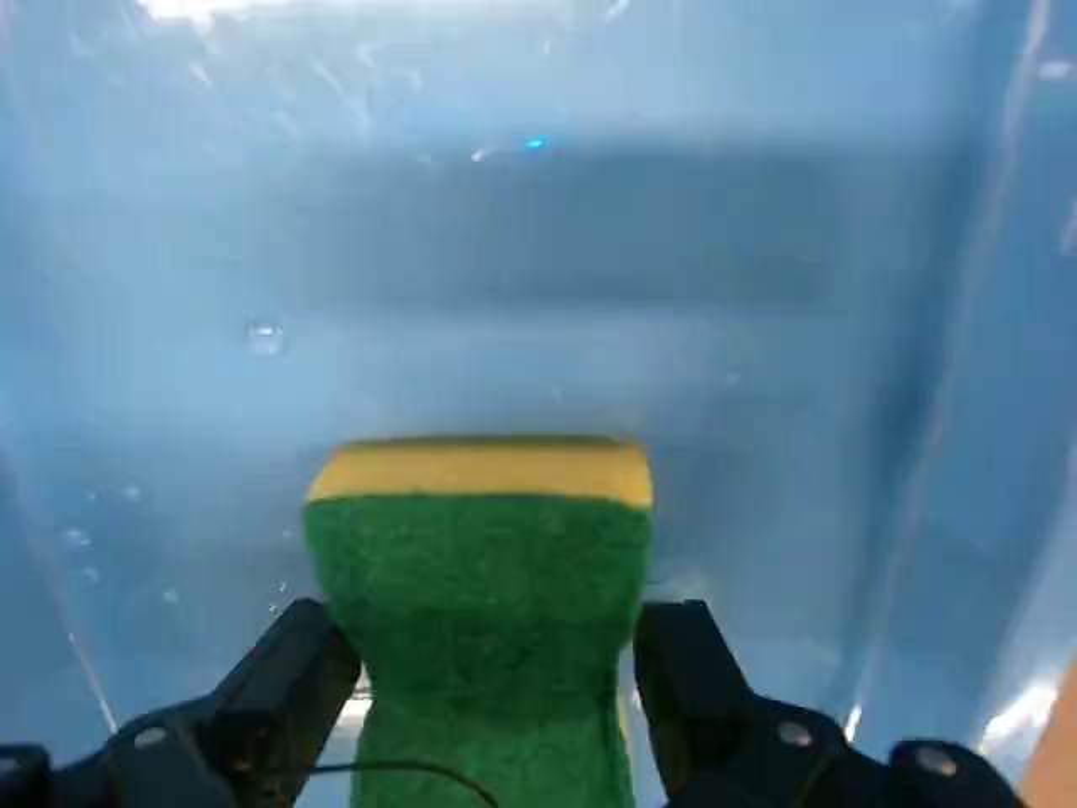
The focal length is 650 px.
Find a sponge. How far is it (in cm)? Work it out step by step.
Location: (480, 564)
Edges: (339, 623), (633, 623)
Span in pixels = 633 - 339 = 294 px
True span ≈ 5.7 cm
Depth = focal length * true span / span in pixels = 650 * 5.7 / 294 = 12.6 cm
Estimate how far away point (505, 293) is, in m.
0.131
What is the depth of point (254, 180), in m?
0.123
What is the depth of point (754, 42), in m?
0.112
